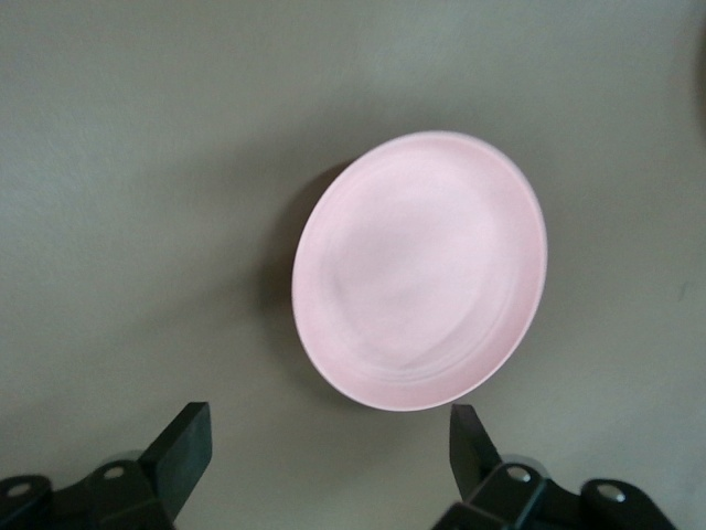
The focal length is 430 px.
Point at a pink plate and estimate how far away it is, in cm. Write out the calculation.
Position in the image: (420, 264)
Opposite edges: (355, 400), (483, 143)
Size in pixels = sqrt((483 - 355)**2 + (400 - 143)**2) = 287 px
Real size ~ 19.7 cm
Depth = focal length * real size / size in pixels = 430 * 19.7 / 287 = 29.5 cm
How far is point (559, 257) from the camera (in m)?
0.372
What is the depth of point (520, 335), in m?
0.332
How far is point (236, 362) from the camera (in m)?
0.286
